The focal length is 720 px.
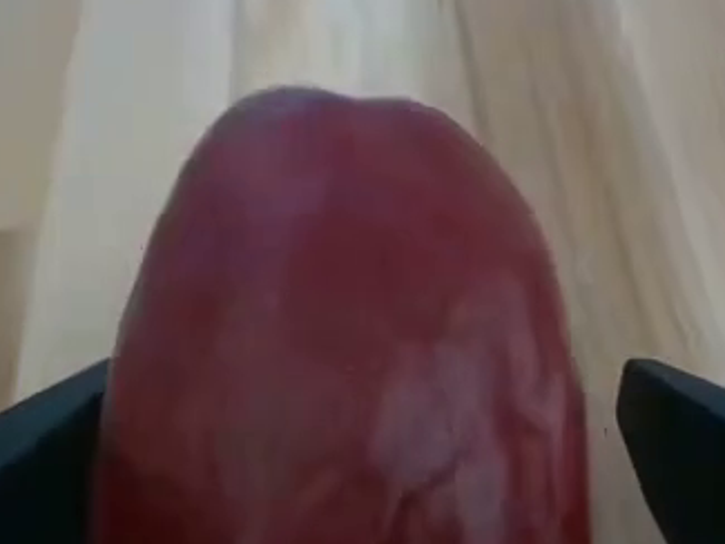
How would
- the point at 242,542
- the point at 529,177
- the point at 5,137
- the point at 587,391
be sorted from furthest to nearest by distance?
the point at 5,137 → the point at 529,177 → the point at 587,391 → the point at 242,542

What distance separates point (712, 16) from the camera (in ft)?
0.508

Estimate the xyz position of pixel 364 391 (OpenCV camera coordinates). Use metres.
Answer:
(0.000, 0.012, 0.072)

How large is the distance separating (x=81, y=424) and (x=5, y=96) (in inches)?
5.12

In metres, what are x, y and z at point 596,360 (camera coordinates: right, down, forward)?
(0.040, 0.015, 0.125)

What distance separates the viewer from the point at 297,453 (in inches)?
2.76

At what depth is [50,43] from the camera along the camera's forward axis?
18.7cm

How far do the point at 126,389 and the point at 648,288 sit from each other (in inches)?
3.62

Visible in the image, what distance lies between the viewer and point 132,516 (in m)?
0.073

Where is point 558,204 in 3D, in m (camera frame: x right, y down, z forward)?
(0.037, -0.013, 0.140)

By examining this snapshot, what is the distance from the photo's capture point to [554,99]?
151 millimetres

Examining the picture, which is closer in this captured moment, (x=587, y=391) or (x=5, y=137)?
(x=587, y=391)

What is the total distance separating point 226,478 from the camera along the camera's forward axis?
7.0 centimetres

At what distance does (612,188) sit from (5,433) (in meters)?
0.112

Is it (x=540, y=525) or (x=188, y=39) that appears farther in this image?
(x=188, y=39)

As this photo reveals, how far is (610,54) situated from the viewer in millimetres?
154

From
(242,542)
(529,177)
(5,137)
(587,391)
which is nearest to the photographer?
(242,542)

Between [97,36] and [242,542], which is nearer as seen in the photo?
[242,542]

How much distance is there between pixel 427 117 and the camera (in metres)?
0.096

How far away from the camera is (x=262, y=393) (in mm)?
72

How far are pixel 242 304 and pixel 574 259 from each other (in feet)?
0.255

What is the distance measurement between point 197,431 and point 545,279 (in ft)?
0.143
